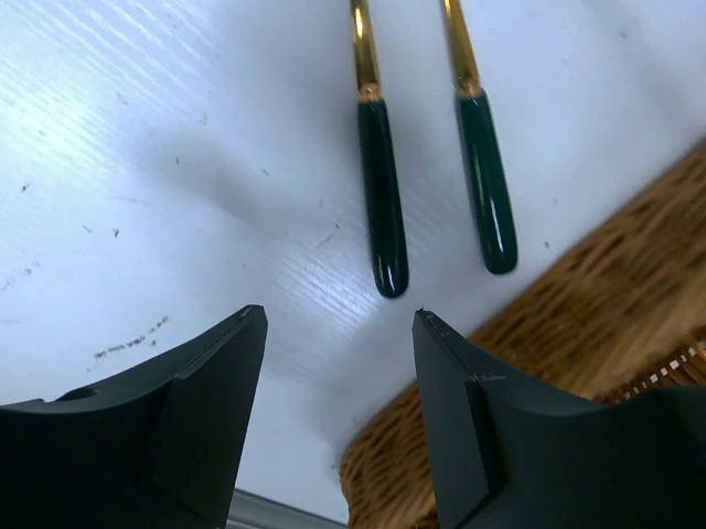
For someone standing in front of the camera and facing it, is the woven tray at (609, 327) to their right or left? Return JSON.
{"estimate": "left"}
If a tool sits on the right side of the teal handle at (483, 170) in the camera's view and pushes it sideways, will the teal handle move away from the gripper? Return JSON.
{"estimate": "no"}
